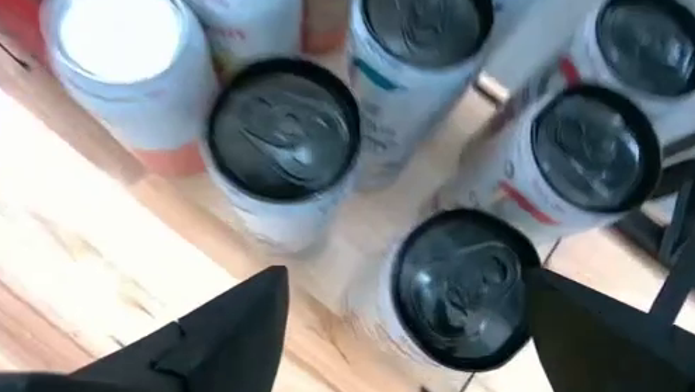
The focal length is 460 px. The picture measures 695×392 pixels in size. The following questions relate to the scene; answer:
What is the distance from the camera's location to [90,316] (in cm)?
31.5

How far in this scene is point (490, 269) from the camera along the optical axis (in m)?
0.151

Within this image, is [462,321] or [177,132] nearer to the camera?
[462,321]

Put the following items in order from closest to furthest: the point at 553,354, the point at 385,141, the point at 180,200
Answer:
the point at 553,354 → the point at 385,141 → the point at 180,200

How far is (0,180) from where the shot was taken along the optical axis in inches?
13.05

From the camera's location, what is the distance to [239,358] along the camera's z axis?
75 mm

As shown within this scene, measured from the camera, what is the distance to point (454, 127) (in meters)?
0.329

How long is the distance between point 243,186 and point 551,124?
0.115m

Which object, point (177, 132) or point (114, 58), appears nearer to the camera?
point (114, 58)

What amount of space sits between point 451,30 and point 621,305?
12.8cm

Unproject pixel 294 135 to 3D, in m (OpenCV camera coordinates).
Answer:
(-0.017, -0.020, 0.152)

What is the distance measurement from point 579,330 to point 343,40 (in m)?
0.285

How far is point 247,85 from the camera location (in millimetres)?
157

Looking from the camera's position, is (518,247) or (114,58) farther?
(114,58)

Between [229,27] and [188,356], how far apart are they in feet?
0.616

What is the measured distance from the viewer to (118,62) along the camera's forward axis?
0.190 m

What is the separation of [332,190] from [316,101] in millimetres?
31

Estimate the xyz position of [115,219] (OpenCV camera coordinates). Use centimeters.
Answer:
(-16.7, 1.7, 33.4)

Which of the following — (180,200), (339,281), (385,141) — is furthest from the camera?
(180,200)

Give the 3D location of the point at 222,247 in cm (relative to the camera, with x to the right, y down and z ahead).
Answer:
(-9.1, 3.8, 33.7)

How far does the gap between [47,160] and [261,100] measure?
0.265 m

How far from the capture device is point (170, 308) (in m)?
0.323

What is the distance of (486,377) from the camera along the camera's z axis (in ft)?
1.104
